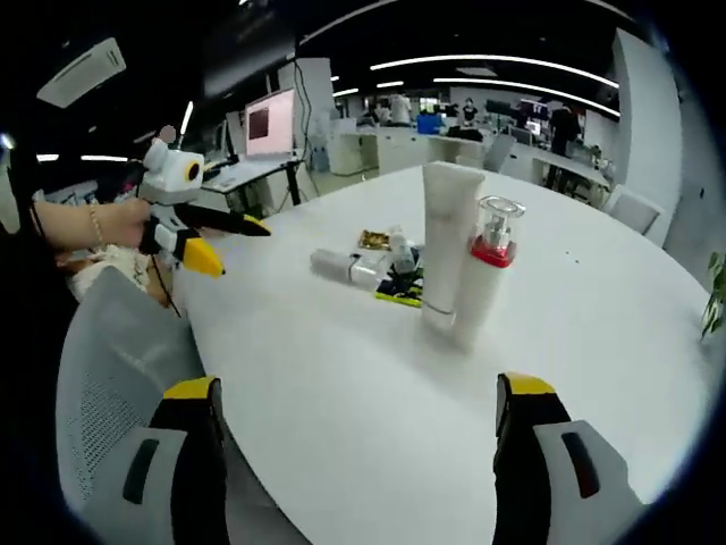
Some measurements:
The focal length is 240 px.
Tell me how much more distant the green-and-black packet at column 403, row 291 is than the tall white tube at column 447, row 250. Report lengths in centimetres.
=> Close to 12.3cm.
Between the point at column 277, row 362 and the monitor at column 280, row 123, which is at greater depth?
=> That would be the monitor at column 280, row 123.
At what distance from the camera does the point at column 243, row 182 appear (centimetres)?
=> 57.1cm, roughly.
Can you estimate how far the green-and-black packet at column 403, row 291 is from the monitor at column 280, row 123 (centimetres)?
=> The distance is about 67.2cm.
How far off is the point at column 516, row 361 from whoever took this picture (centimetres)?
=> Approximately 22.3cm.
